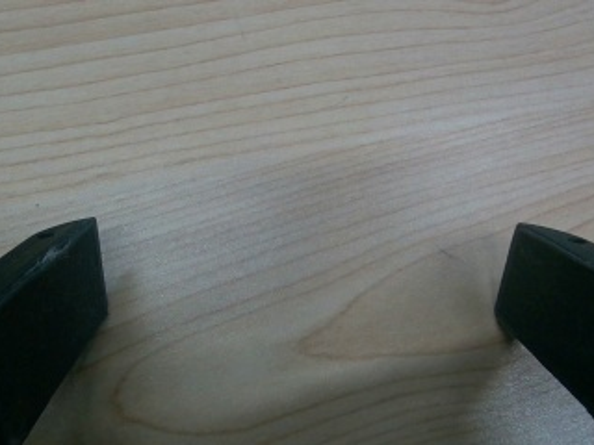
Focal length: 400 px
Which is closer to the camera if you compare the point at column 288, row 303 and the point at column 489, row 117?

the point at column 288, row 303

Give the 3D distance separating the point at column 489, row 117 and the point at column 242, row 271. Report lengths in inches. Roughly is fine.

~3 inches

Camera-wise, the point at column 153, row 119 or the point at column 503, row 49, which is closer?

the point at column 153, row 119

What is the true 3D distance from the point at column 288, row 303 to the point at column 503, row 49? Report lengths in inches. Roughly is fine.

~4 inches

camera to the point at column 242, row 271 distance pls
Report lengths in inches. Roughly is fine.

~4 inches

Give me the range from the camera to the point at column 490, row 156. Report lengths in inches. Roughly is fine.

~5 inches

Depth estimate for the point at column 173, row 154, please. Report lengths in inches. Roughly is fine.

~4 inches

From the point at column 490, row 156, how far is the point at column 153, row 119? Report lengths in inches. Roughly is fine.

~4 inches

